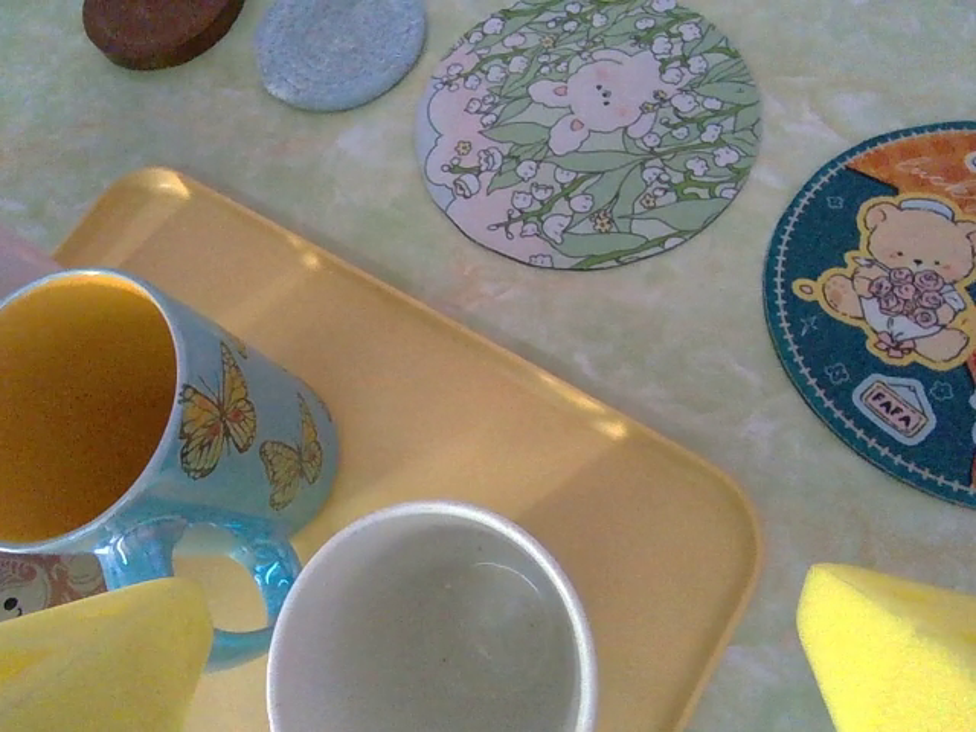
Q1. Should someone behind the camera, looking the same way, grab the bear coaster at (870, 288) with their left or right hand if they want to reach across their body?
A1. Left

Q2. To hide the bear coaster at (870, 288), which half of the photo should you cover, the left or right?
A2. Right

